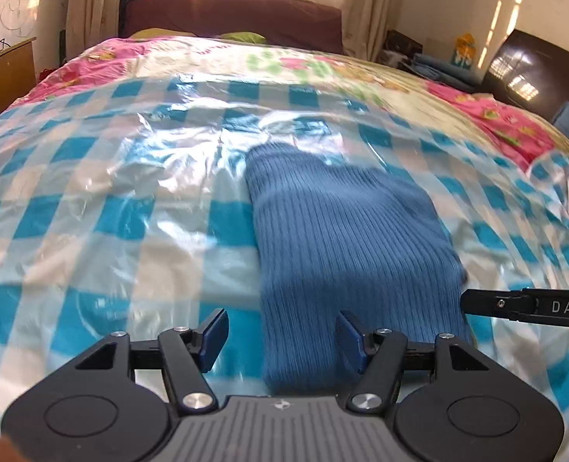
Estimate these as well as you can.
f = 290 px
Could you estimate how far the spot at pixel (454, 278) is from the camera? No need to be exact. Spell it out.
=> eight inches
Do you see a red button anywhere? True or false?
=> false
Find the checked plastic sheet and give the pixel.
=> (97, 220)
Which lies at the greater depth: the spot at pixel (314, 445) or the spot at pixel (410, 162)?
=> the spot at pixel (410, 162)
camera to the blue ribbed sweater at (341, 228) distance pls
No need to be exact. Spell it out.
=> nine inches
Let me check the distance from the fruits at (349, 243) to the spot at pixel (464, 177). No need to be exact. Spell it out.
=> not in frame
